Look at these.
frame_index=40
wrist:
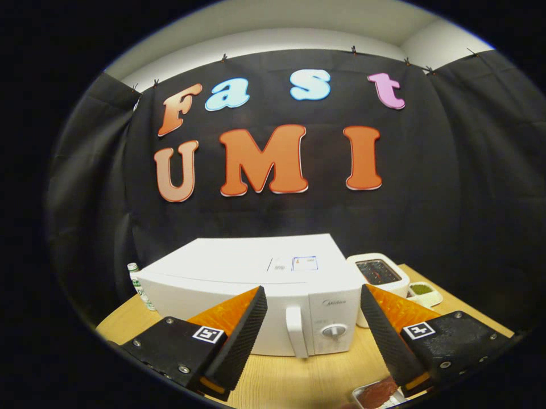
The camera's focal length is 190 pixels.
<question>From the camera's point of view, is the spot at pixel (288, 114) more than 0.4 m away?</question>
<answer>Yep</answer>
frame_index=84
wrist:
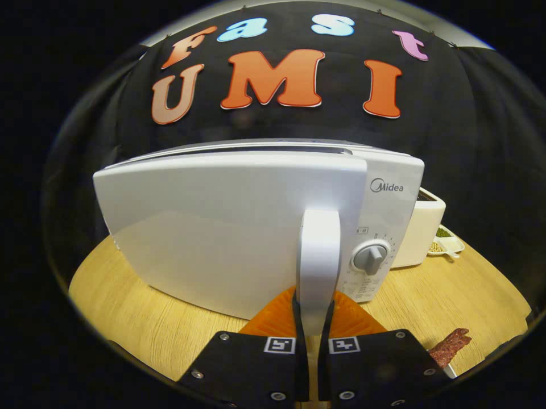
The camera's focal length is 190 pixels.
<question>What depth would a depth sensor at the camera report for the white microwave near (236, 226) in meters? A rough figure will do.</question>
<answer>Approximately 0.13 m.</answer>
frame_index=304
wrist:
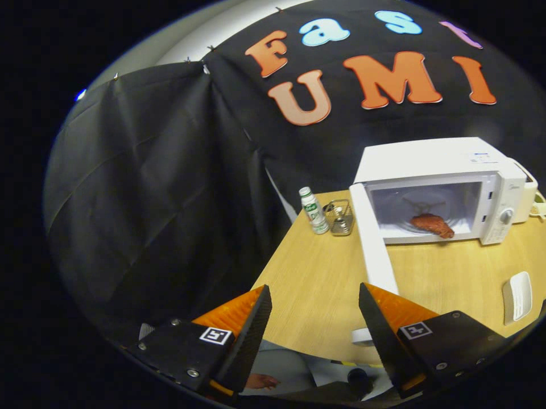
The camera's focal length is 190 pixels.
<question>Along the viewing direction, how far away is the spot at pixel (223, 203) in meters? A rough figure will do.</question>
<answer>0.84 m, roughly.</answer>
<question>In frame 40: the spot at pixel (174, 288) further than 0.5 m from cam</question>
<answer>Nope</answer>
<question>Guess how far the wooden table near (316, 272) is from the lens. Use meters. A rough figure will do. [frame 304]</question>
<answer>Around 0.49 m.</answer>
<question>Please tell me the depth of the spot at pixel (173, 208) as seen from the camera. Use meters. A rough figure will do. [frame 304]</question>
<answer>It's about 0.64 m away.</answer>
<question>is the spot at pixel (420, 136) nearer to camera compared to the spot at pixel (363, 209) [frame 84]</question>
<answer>Nope</answer>
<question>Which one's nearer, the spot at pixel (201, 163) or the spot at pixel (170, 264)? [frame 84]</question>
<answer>The spot at pixel (201, 163), I think.</answer>
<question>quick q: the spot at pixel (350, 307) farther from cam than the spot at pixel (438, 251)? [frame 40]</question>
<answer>Nope</answer>
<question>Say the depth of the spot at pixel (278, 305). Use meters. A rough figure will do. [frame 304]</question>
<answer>Approximately 0.45 m.</answer>
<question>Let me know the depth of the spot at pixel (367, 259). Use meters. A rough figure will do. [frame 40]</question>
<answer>0.42 m.</answer>
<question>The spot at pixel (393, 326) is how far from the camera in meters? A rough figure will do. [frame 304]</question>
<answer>Approximately 0.06 m.</answer>
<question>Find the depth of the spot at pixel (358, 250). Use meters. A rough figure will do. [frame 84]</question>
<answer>Maybe 0.17 m.</answer>
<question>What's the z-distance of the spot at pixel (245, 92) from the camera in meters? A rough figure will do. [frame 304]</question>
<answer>The camera is 0.80 m from the spot at pixel (245, 92).</answer>
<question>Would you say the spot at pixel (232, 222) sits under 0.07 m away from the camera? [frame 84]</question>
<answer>Nope</answer>
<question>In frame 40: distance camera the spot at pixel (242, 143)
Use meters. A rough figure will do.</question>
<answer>Depth: 0.72 m.</answer>
